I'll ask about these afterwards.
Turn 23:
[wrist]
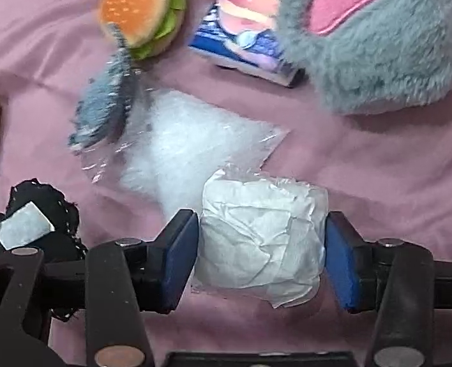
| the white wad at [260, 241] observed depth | 129 mm |
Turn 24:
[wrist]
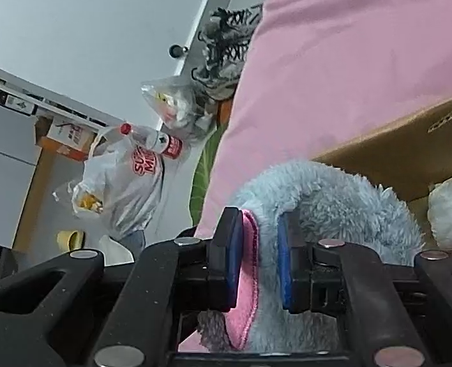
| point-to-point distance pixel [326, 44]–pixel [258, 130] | 101 mm |
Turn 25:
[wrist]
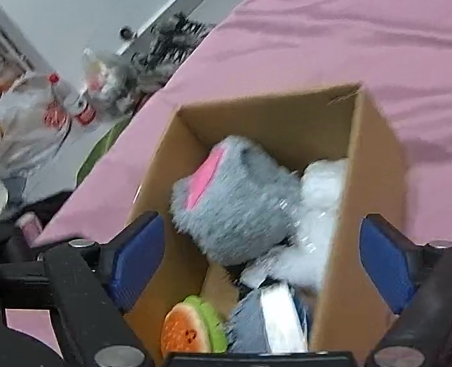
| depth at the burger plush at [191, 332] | 304 mm |
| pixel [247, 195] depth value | 308 mm |
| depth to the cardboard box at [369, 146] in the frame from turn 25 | 265 mm |
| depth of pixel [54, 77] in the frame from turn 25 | 1279 mm |
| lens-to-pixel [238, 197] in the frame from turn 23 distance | 133 mm |
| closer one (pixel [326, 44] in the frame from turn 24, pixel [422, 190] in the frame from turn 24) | pixel [422, 190] in the frame from turn 24 |
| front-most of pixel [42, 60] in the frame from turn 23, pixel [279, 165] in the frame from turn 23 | pixel [279, 165] in the frame from turn 23 |
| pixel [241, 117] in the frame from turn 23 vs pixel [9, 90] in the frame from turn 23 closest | pixel [241, 117] in the frame from turn 23 |
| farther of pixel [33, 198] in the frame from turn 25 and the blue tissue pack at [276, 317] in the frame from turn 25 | pixel [33, 198] in the frame from turn 25 |
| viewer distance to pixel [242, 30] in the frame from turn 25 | 537 mm |
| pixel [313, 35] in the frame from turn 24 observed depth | 403 mm |
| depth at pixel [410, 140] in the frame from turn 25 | 337 mm |
